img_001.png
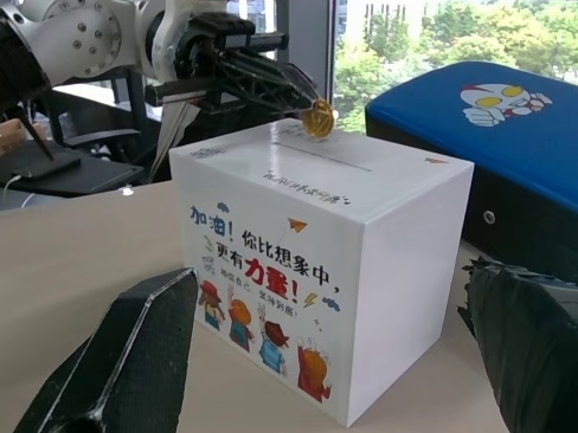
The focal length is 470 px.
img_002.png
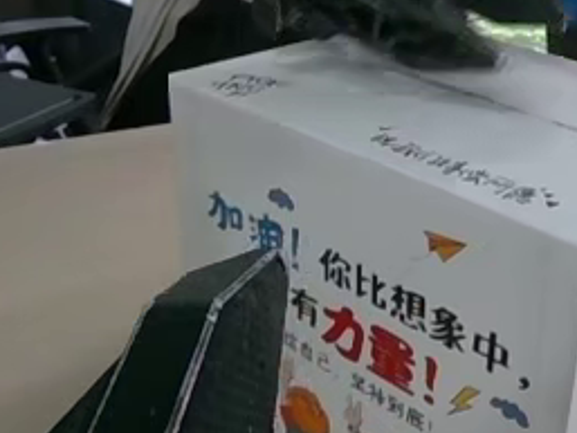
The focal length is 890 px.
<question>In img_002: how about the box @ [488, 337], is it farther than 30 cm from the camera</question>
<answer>No</answer>
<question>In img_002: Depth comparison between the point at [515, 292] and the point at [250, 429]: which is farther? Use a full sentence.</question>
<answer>Between the point at [250, 429] and the point at [515, 292], the one that lies farther from the camera is the point at [515, 292].</answer>
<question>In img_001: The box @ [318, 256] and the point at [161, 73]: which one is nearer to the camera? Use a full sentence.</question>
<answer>Between the box @ [318, 256] and the point at [161, 73], the one more in the foreground is the box @ [318, 256].</answer>
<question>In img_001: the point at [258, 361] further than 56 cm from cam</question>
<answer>No</answer>
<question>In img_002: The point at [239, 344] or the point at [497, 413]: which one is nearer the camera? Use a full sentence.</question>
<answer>Comparing how far the point at [239, 344] and the point at [497, 413] are from the camera, the nearer is the point at [239, 344].</answer>
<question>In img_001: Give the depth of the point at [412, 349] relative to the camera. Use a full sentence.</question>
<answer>Relative to the camera, the point at [412, 349] sits at a depth of 32.7 cm.</answer>
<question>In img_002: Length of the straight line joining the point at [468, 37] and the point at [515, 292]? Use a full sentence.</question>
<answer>In the real scene, the point at [468, 37] and the point at [515, 292] are separated by 10.2 cm, point to point.</answer>
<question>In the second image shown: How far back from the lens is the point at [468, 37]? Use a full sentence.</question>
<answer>From the lens, the point at [468, 37] is about 28.8 cm away.</answer>
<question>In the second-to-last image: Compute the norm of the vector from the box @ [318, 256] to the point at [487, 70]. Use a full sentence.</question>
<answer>The Euclidean distance from the box @ [318, 256] to the point at [487, 70] measures 36.9 cm.</answer>
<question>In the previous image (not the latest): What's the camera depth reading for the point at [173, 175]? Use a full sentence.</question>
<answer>The picture puts the point at [173, 175] at a depth of 33.1 cm.</answer>
